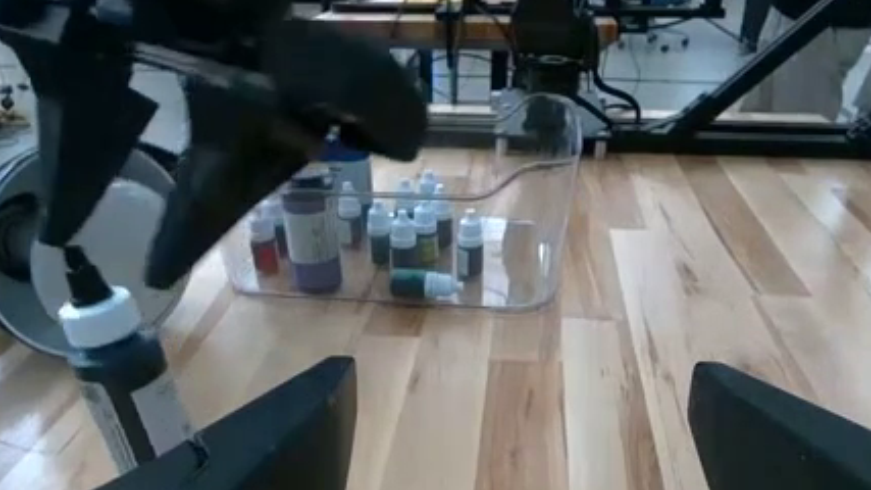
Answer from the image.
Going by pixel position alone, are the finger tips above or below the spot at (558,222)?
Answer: Below.
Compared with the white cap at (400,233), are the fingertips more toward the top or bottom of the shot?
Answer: Bottom.
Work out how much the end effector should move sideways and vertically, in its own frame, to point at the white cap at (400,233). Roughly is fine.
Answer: 59 millimeters left / 61 millimeters down.
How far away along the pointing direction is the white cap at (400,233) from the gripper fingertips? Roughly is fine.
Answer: 306 millimeters.
